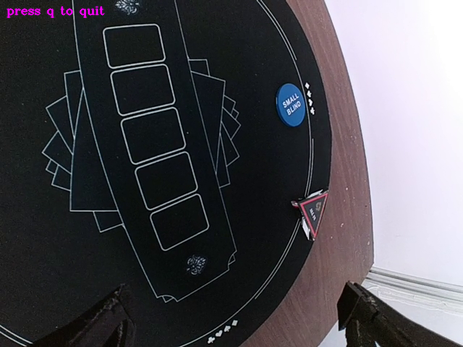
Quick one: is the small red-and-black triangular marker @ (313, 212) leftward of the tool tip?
no

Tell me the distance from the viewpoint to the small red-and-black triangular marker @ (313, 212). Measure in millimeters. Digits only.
286

